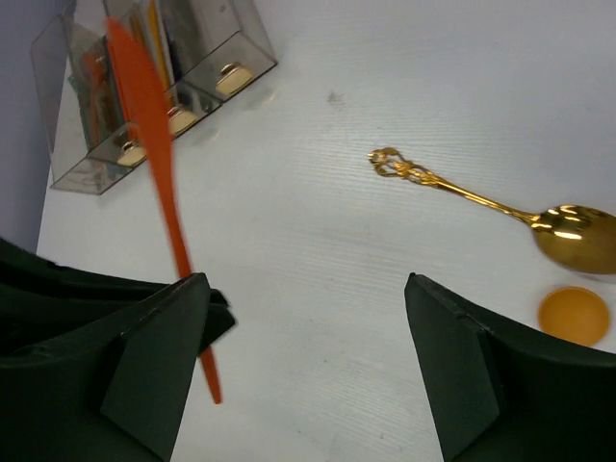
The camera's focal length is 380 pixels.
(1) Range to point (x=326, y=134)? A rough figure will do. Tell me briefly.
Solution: That's 36 centimeters.
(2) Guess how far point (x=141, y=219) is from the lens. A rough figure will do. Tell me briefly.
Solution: About 48 centimeters from the camera.
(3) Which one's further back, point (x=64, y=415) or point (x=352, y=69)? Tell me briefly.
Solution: Point (x=352, y=69) is deeper.
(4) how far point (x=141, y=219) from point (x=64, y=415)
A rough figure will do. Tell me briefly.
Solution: Best guess: 44 centimeters.
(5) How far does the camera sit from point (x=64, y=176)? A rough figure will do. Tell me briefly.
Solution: It's 45 centimeters away.
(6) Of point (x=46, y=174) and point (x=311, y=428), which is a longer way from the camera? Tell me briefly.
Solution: Point (x=46, y=174) is further away.
